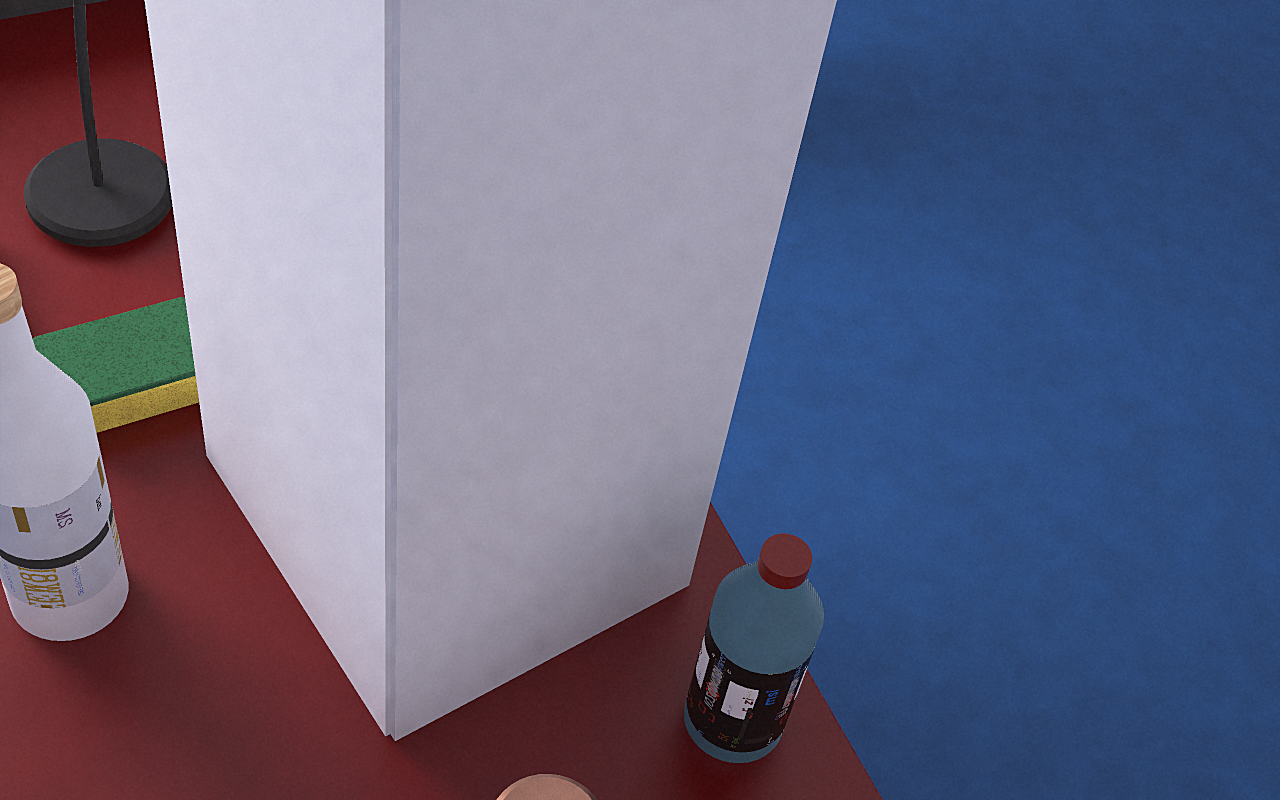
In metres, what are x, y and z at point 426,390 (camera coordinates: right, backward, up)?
(-0.104, -0.826, 0.005)

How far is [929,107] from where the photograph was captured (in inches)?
114.22

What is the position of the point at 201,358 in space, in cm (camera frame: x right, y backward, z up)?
(-28.6, -110.7, 2.7)

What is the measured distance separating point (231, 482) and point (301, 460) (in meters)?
0.199

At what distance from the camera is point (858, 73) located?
2936 mm

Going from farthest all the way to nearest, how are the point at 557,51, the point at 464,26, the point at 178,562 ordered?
the point at 178,562
the point at 557,51
the point at 464,26

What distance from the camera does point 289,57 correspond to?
2.454ft

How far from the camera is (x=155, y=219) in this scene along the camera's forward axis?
132.9 cm

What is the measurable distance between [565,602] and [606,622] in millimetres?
68

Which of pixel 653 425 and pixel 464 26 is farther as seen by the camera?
pixel 653 425

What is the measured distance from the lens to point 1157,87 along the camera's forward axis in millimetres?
3008

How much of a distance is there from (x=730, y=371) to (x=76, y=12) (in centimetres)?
55.8

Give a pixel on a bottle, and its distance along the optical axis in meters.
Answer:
(754, 653), 1.001 meters

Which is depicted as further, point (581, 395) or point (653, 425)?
point (653, 425)

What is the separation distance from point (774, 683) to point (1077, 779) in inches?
48.21

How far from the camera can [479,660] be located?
3.526 ft

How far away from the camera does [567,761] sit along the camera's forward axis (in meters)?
1.091

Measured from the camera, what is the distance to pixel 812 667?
217.5 centimetres
